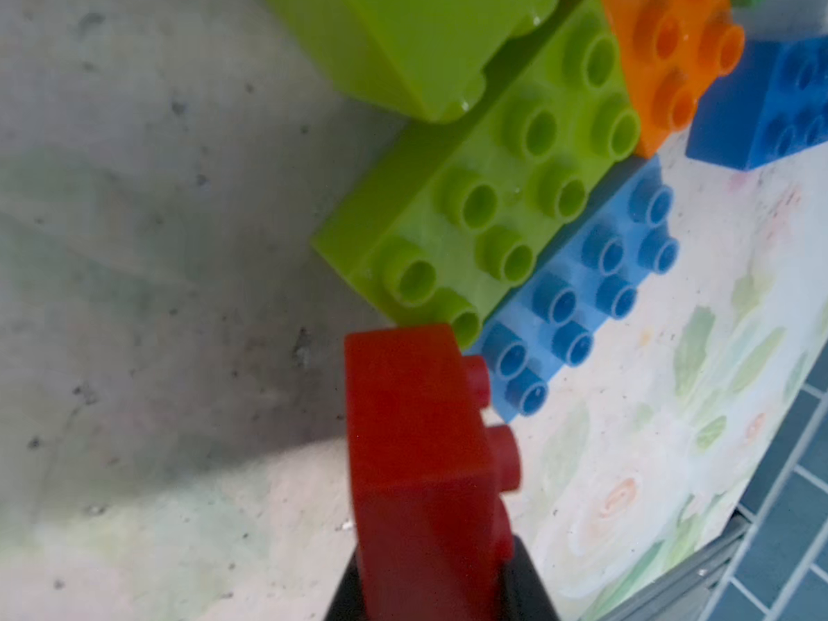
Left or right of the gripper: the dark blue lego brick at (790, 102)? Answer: right
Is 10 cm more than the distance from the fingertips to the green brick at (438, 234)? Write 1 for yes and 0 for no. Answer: 1
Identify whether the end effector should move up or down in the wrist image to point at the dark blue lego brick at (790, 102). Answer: up
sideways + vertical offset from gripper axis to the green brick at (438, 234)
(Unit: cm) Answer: 0.1 right; 5.9 up
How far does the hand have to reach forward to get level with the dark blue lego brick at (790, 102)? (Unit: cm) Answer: 8.2
